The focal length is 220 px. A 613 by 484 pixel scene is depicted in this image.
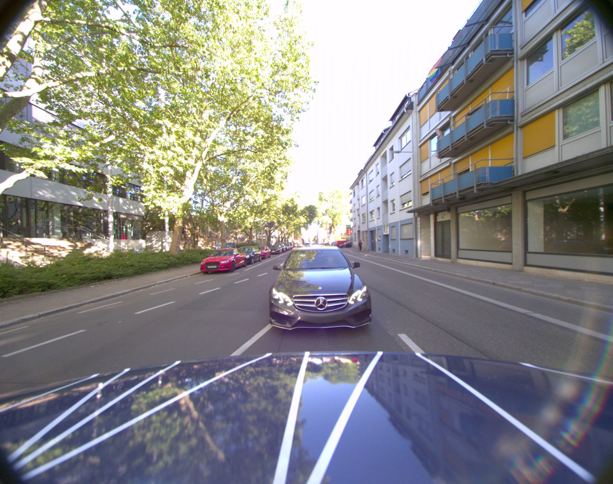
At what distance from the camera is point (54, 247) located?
45.3 feet

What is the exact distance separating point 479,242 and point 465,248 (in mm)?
940

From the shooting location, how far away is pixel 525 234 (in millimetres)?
8776

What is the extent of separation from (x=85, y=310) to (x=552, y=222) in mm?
22147

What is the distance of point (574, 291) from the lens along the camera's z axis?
248 inches

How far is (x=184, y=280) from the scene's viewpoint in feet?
36.4

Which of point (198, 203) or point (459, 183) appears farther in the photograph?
point (198, 203)

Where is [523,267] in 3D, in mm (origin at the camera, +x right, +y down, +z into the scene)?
(8887, 944, 8887)

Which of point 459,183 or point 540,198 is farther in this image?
point 459,183

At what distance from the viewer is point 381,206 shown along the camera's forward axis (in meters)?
26.3

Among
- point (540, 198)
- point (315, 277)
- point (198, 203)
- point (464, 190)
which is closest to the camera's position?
point (315, 277)

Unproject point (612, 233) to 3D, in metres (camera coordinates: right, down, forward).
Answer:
(20.48, -0.76, 14.47)

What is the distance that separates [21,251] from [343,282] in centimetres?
1842

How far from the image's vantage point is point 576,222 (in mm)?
12720

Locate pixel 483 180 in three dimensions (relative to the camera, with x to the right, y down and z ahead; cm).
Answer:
(738, -268, 902)

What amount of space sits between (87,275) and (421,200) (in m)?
20.1

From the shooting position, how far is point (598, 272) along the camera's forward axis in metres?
6.60

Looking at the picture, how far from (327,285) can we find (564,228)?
17.3m

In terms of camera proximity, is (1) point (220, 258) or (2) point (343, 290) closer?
(2) point (343, 290)

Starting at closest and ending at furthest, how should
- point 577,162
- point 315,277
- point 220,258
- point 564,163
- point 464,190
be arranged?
point 315,277 < point 577,162 < point 564,163 < point 464,190 < point 220,258

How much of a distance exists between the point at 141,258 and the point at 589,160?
1861cm

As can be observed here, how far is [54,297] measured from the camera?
7228 mm

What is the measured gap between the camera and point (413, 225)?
1804cm
